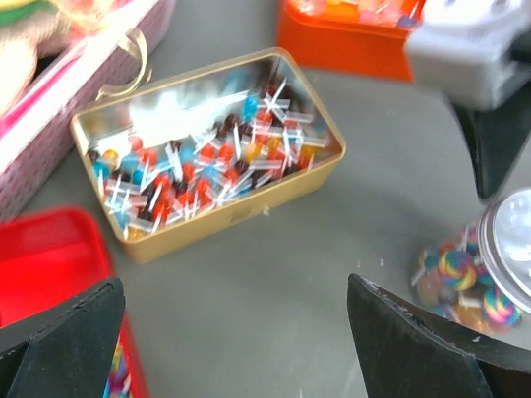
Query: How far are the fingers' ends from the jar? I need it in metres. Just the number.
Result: 0.194
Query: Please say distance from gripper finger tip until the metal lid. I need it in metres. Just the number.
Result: 0.188
